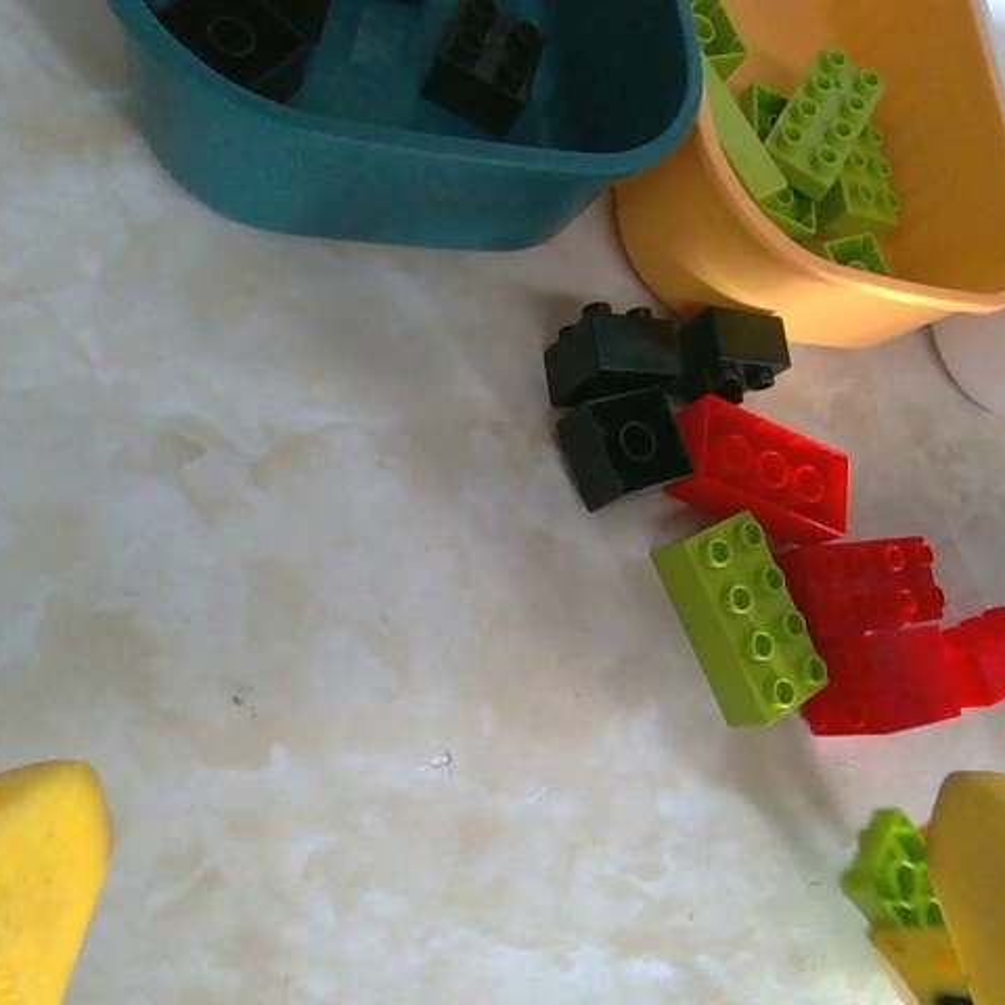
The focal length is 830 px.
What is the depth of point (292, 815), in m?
0.207
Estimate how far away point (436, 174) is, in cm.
21.0
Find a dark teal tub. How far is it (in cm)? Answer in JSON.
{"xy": [361, 162], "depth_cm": 19.9}
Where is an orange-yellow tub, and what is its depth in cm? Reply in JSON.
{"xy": [959, 252], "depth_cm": 33.1}
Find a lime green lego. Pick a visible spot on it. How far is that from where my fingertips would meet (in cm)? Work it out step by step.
Where the fingertips would meet: pixel (518, 810), depth ≈ 9.4 cm
Lime green lego: pixel (723, 581), depth ≈ 26.4 cm
Ahead = object depth - fingertip depth = 26.4 - 9.4 = 17.0 cm
Right of the fingertips ≈ 6.7 cm
Down from the fingertips ≈ -1.1 cm
Total distance = √(ahead² + right² + down²) = √(17.0² + 6.7² + (-1.1)²) = 18.3 cm
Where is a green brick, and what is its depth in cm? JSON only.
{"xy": [886, 880], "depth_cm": 24.8}
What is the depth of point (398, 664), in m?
0.229
